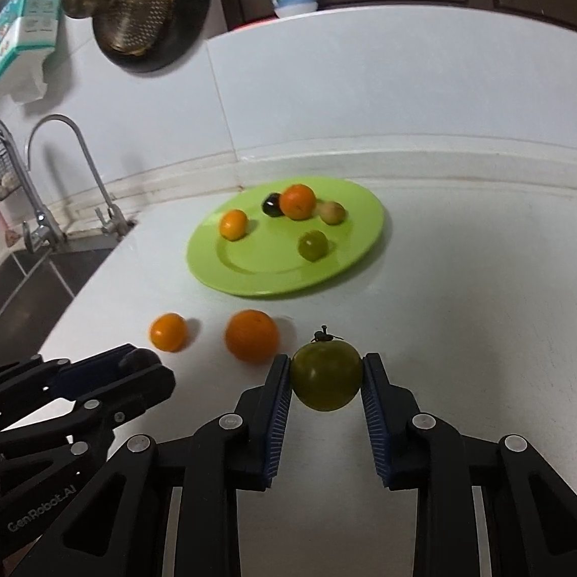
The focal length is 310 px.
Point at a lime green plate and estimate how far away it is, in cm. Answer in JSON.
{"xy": [258, 265], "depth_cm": 30.6}
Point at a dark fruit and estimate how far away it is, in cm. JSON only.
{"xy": [272, 210], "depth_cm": 36.1}
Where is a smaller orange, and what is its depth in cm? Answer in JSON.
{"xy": [168, 331], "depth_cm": 23.1}
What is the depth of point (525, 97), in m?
0.30
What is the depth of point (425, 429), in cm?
7.2
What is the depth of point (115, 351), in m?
0.13
